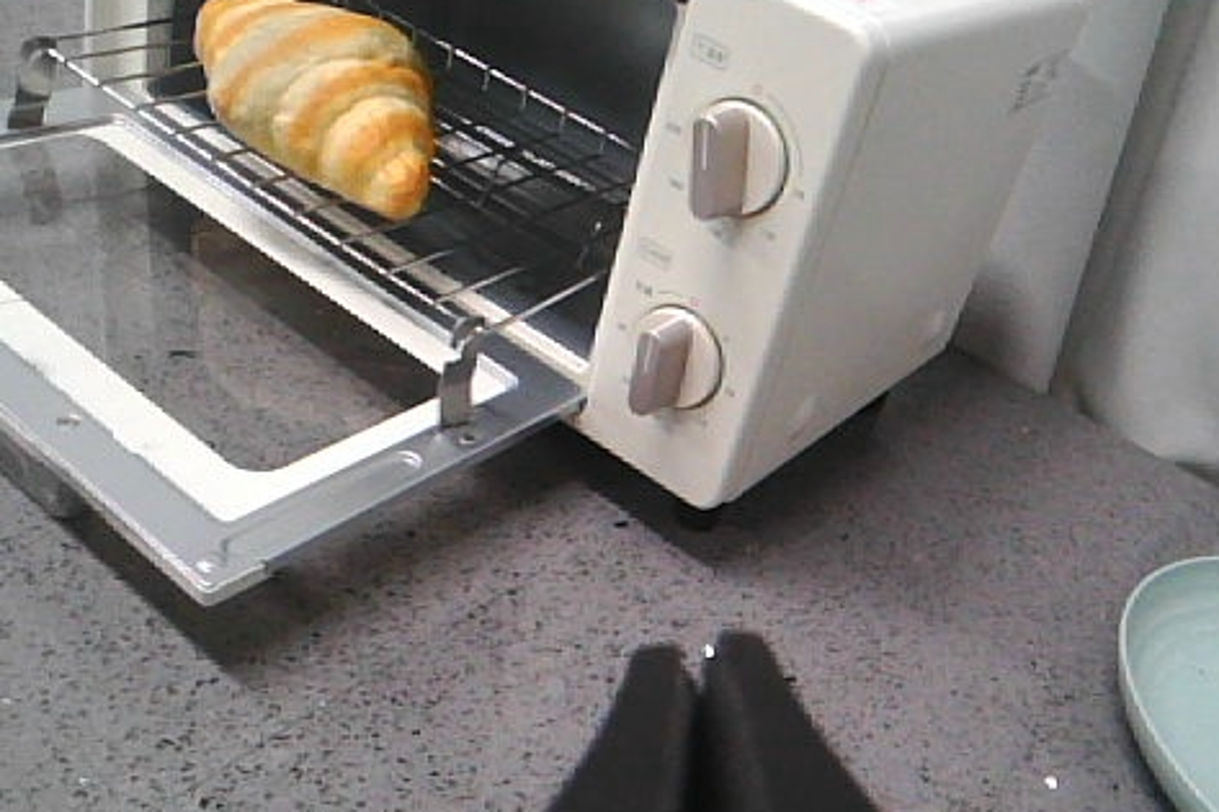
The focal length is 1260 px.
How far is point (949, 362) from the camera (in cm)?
66.1
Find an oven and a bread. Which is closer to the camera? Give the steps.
Oven: at (738, 88), depth ≈ 38.8 cm
Bread: at (320, 83), depth ≈ 46.3 cm
Comparison: 38.8 < 46.3
Answer: oven
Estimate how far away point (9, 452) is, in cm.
41.4
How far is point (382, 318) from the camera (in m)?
0.488
